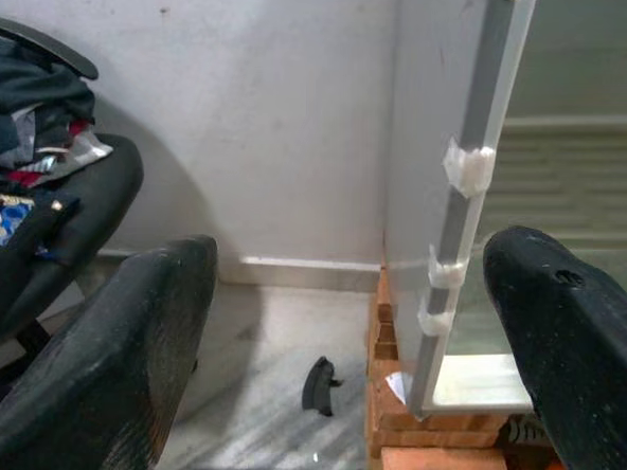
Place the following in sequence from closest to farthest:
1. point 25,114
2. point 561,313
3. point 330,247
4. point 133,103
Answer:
point 561,313 → point 25,114 → point 133,103 → point 330,247

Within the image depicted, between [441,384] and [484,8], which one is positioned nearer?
[484,8]

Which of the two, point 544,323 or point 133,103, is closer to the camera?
point 544,323

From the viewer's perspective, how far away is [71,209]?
63.3 cm

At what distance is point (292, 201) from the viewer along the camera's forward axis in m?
0.955

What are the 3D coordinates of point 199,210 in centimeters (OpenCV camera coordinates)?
(-26.0, -5.6, 100.2)

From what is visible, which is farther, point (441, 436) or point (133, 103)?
point (133, 103)

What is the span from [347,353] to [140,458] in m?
0.943

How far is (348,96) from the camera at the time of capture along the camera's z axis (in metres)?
0.799

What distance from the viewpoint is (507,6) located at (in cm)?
27.0

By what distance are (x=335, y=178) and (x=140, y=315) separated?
85.5 centimetres

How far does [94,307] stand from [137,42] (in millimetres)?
845

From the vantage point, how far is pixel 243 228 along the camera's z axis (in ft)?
3.355

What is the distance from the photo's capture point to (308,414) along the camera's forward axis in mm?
885

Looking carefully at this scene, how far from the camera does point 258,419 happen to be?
88.2 centimetres

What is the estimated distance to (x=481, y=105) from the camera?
12.48 inches

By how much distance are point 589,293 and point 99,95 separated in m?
0.954

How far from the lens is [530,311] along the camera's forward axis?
8.1 cm

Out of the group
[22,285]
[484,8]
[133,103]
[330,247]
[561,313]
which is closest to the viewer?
[561,313]

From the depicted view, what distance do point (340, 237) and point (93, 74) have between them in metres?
0.580

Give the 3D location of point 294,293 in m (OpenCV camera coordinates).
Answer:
(-0.047, 0.151, 1.109)

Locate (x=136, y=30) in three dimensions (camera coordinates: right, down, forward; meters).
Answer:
(-0.311, -0.360, 0.766)

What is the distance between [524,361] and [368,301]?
1.008 m
